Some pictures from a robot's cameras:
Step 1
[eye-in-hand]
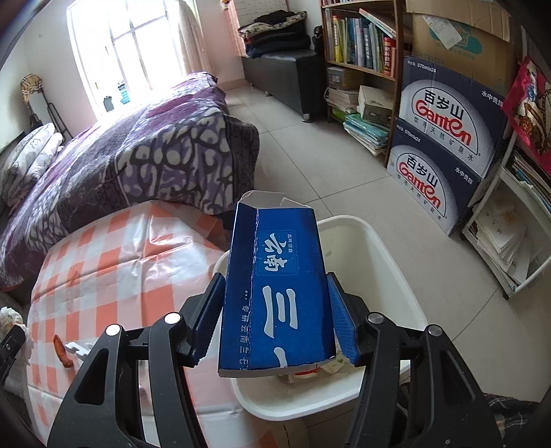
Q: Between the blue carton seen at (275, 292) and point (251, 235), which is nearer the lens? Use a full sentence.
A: Of point (251, 235) and the blue carton seen at (275, 292), the shallower in depth is the blue carton seen at (275, 292).
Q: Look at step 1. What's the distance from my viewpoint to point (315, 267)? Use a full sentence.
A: The camera sees point (315, 267) at a depth of 11.3 cm.
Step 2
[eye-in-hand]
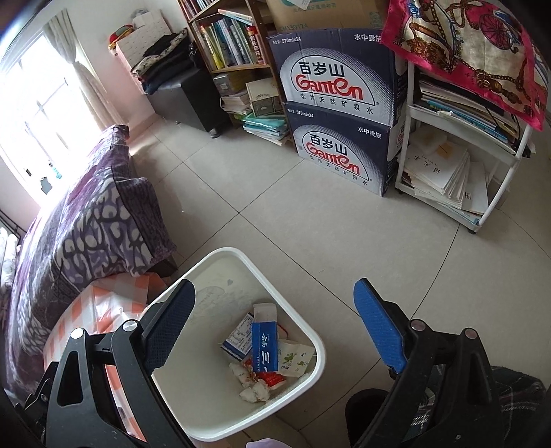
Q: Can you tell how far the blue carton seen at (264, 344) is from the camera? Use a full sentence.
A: The blue carton seen at (264, 344) has a depth from the camera of 35.8 cm.
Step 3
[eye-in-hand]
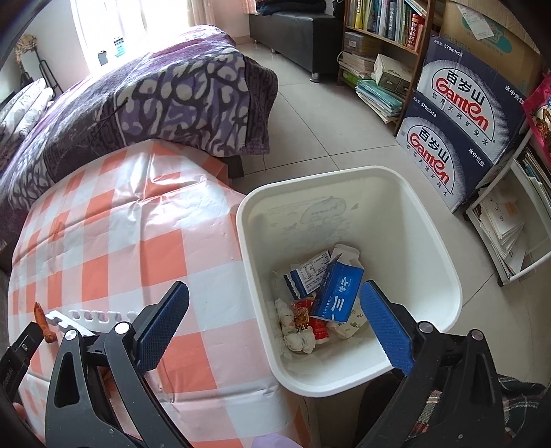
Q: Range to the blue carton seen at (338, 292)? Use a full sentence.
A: The estimated depth of the blue carton seen at (338, 292) from the camera is 34.0 cm.
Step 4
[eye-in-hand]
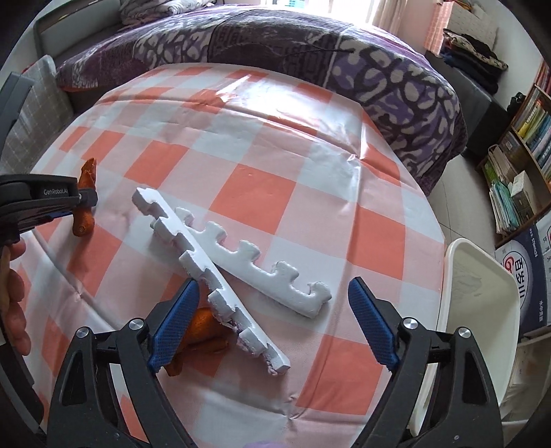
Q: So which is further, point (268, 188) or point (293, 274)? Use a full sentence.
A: Of the two, point (268, 188) and point (293, 274), the farther is point (268, 188).
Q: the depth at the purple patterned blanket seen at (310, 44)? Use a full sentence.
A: Along the camera's viewing axis, the purple patterned blanket seen at (310, 44) is 27.6 cm out.
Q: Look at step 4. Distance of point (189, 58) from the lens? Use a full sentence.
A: The camera is separated from point (189, 58) by 34.3 cm.
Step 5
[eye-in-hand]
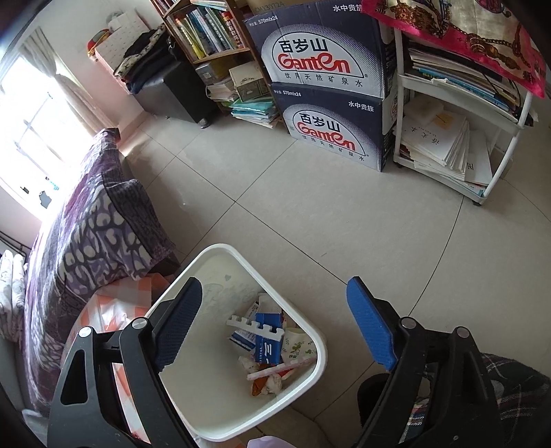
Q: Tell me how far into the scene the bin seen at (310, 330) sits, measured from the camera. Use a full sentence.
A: From the lens, the bin seen at (310, 330) is about 19.2 cm away.
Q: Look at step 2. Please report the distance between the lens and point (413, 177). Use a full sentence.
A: The estimated depth of point (413, 177) from the camera is 48.9 cm.
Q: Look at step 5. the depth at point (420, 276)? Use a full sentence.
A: Seen from the camera, point (420, 276) lies at a depth of 39.2 cm.
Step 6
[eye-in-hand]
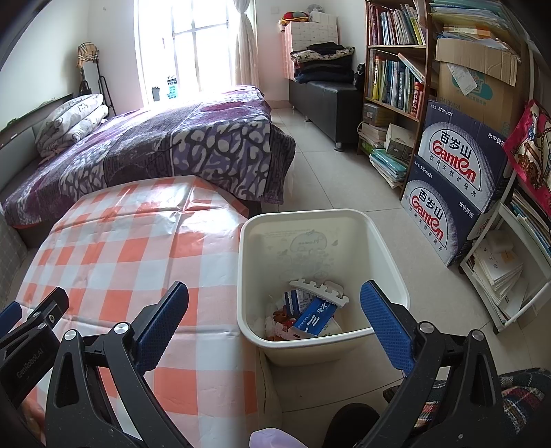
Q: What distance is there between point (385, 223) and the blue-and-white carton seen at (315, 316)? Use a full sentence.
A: The segment joining point (385, 223) and the blue-and-white carton seen at (315, 316) has a length of 50.1 cm.
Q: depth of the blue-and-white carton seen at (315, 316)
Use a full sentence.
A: From the viewpoint of this photo, the blue-and-white carton seen at (315, 316) is 39.2 cm away.
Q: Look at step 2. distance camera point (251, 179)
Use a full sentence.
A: From the lens, point (251, 179) is about 78.4 cm away.
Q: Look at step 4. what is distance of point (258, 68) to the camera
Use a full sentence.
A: Seen from the camera, point (258, 68) lies at a depth of 31.0 cm.
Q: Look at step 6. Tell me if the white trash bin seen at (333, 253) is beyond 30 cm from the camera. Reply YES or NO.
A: YES
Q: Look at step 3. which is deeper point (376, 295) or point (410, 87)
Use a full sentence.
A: Of point (376, 295) and point (410, 87), the one farther from the camera is point (410, 87).
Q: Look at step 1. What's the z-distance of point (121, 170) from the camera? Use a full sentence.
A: In camera coordinates, point (121, 170) has a depth of 38.5 cm.
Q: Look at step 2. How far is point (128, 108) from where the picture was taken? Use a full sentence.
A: The estimated depth of point (128, 108) from the camera is 158.1 cm.
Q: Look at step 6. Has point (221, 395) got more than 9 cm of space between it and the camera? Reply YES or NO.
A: YES
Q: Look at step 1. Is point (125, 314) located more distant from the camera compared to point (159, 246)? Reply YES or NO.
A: NO
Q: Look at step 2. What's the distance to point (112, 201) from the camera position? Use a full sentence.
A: The camera sees point (112, 201) at a depth of 39.3 cm.
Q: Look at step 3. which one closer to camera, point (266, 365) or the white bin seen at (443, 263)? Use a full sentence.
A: Of point (266, 365) and the white bin seen at (443, 263), the one in front from the camera's view is point (266, 365).
